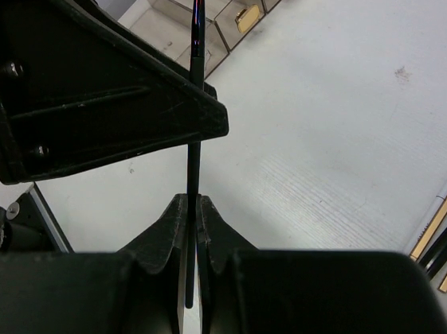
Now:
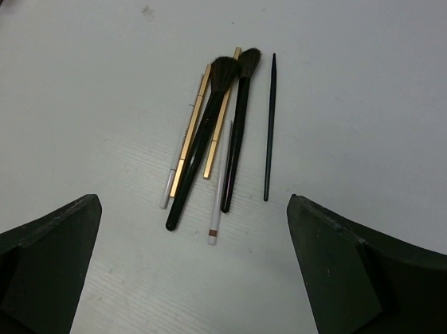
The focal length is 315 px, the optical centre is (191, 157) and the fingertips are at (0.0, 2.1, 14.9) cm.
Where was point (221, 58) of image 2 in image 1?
out of view
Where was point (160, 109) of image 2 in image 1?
[396, 189]
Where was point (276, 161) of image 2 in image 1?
out of view
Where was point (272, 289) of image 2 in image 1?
out of view
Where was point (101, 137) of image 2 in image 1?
[317, 196]
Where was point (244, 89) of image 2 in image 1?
out of view
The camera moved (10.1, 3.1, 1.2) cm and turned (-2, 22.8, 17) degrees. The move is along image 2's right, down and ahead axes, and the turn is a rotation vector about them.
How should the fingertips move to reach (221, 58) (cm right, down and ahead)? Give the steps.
Match in image 1: out of view, so can't triangulate
Depth by eye ≈ 33.2 cm
Right of the camera ≈ 3.2 cm
Down from the camera ≈ -10.6 cm
Offset = (right, down, depth) - fingertips = (3.2, -10.6, 33.2) - (0.0, 2.1, 14.9) = (3.2, -12.7, 18.3) cm
Would the fingertips close on that exact spot? no
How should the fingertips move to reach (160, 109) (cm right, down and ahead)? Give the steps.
Match in image 1: (396, 189)
Lens distortion: small
Corrected for the turn = (396, 189) rotated by (2, -22.8, -17) degrees = (248, 139)
Shift in x = 248 - 160 = 88 px
Pixels from centre = 248 - 191 = 57 px
Depth = (focal length * move right - pixels from centre * move ahead) / shift = (315 * 10.1 - 57 * 1.2) / 88 = (3181.5 - 68.4) / 88 = 3113.1 / 88 = 35.4 cm
Right of the camera = (x - centre x) * depth / focal length = (160 - 191) * 35.4 / 315 = -3.5 cm
Down from the camera = (y - centre y) * depth / focal length = (109 - 157) * 35.4 / 315 = -5.4 cm
Offset = (right, down, depth) - fingertips = (-3.5, -5.4, 35.4) - (0.0, 2.1, 14.9) = (-3.5, -7.5, 20.5) cm
Would the fingertips close on that exact spot? no
